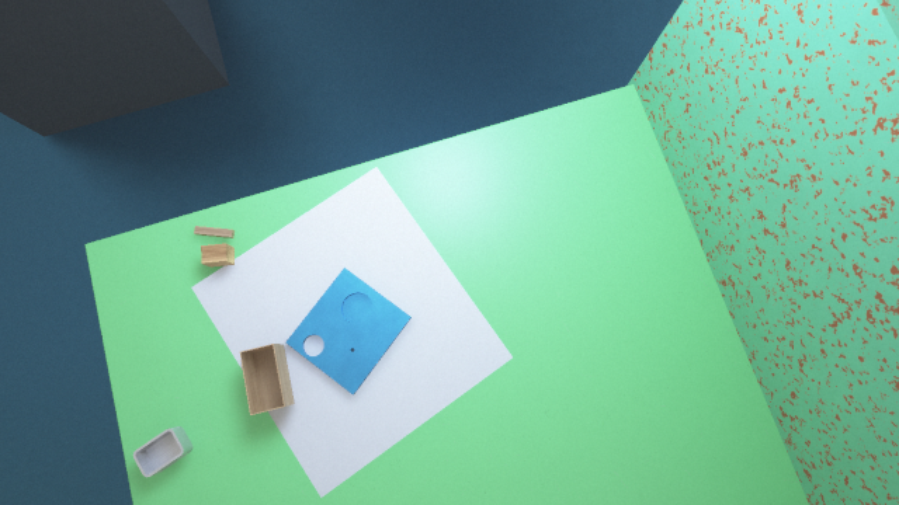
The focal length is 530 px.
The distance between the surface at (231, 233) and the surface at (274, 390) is 27.8 cm.
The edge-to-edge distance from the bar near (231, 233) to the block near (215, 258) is 1.7 cm.
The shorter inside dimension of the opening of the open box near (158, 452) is 3.9 cm.
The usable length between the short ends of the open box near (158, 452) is 6.2 cm.
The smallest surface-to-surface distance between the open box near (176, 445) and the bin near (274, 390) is 11.9 cm.
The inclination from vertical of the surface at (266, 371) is 90°.
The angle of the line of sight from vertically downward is 11°.
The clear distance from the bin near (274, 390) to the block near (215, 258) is 15.3 cm.
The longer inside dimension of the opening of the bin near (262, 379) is 9.6 cm.
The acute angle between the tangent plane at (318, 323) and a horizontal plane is 0°.
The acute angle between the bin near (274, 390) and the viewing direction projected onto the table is 16°.
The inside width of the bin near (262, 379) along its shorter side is 5.0 cm.
